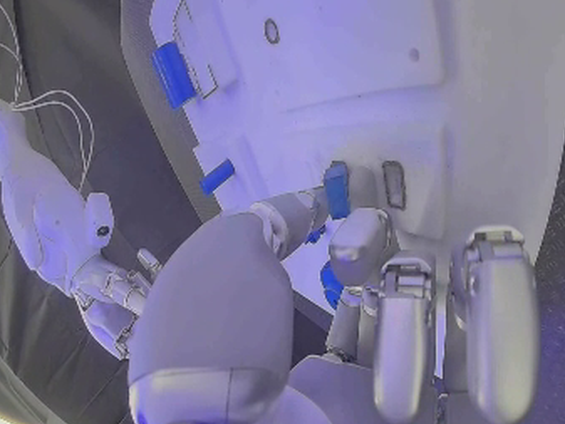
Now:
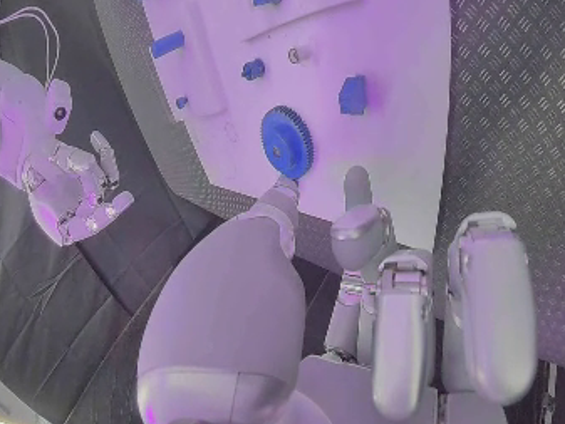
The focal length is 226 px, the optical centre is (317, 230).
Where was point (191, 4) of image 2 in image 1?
[238, 135]
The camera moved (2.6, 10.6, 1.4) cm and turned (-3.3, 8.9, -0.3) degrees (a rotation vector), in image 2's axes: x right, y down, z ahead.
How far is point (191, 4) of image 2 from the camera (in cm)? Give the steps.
Match in image 1: (238, 135)
Lens distortion: too large to triangulate
Estimated depth ≈ 17.4 cm
